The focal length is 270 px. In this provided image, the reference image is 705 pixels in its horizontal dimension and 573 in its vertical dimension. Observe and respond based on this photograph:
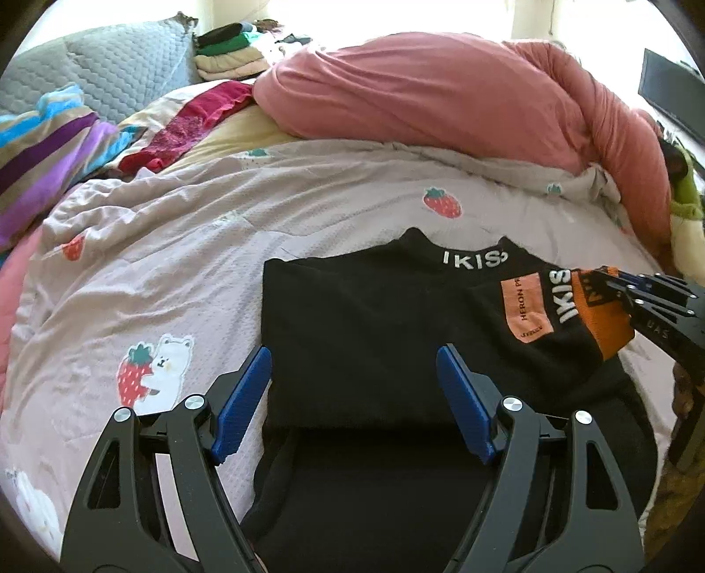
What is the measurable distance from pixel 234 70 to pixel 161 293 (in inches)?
65.91

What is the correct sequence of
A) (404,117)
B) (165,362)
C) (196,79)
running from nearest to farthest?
(165,362), (404,117), (196,79)

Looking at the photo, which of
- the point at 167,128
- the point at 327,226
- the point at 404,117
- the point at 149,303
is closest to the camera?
the point at 149,303

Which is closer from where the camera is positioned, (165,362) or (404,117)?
(165,362)

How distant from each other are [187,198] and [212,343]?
9.18 inches

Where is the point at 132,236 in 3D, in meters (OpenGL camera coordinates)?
(-0.311, 0.063, -0.287)

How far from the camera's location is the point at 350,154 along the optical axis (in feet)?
1.471

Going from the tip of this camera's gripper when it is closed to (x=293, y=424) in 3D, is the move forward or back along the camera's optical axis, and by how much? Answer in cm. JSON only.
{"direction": "forward", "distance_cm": 2.1}

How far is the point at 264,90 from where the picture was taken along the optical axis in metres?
0.481

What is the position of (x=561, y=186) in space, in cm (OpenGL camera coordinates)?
(40.6, 18.4, -38.8)

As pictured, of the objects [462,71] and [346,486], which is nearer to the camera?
[346,486]

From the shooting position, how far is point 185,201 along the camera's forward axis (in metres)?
0.322

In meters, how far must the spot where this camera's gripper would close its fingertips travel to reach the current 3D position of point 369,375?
0.058

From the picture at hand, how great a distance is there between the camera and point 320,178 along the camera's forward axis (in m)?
0.367

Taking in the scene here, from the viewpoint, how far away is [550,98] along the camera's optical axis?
32.7cm

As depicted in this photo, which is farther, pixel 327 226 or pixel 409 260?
pixel 327 226

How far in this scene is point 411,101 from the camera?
37.7 centimetres

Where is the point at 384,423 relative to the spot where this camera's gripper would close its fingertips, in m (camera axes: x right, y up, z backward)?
(0.020, -0.054, -0.022)

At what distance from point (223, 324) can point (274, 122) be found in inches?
21.60

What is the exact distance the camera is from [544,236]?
33.9cm

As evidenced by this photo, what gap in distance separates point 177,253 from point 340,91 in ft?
1.253

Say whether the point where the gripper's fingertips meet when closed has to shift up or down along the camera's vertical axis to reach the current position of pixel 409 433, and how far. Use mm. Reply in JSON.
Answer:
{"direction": "down", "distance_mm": 66}

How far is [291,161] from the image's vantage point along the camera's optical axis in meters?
0.399

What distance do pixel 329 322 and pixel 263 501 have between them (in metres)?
0.142

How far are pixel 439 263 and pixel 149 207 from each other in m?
0.393

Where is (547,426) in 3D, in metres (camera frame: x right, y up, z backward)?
(0.063, -0.047, -0.061)

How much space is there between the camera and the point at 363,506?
0.125m
